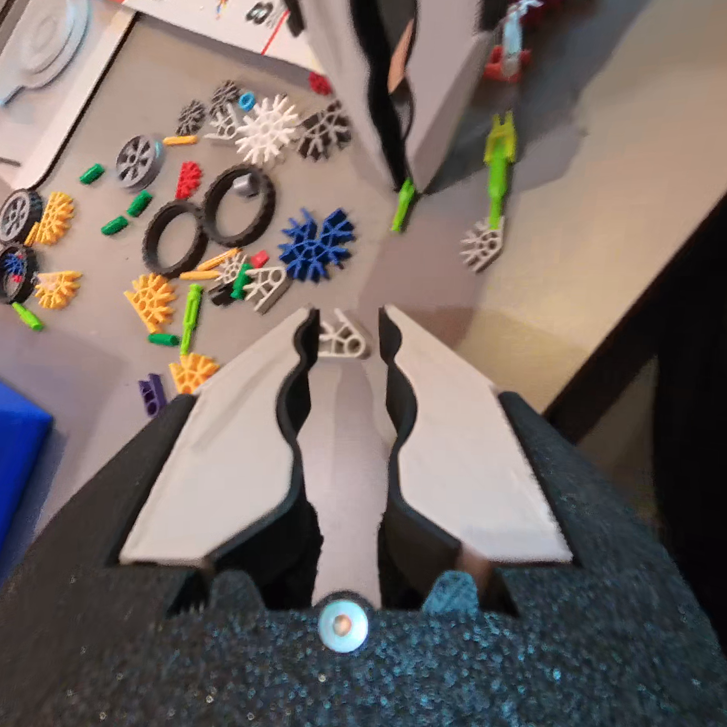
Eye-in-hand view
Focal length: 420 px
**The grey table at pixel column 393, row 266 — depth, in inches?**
It's about 7.0 in away.

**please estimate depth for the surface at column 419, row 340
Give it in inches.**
4.5 in, roughly.

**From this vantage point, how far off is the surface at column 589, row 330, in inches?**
Roughly 5.7 in from the viewpoint.

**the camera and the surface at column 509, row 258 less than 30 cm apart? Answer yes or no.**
Yes

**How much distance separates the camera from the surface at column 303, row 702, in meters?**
Maybe 0.046 m.

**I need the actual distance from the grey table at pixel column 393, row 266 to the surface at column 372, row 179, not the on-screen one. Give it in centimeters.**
Somewhere around 4.5 cm.

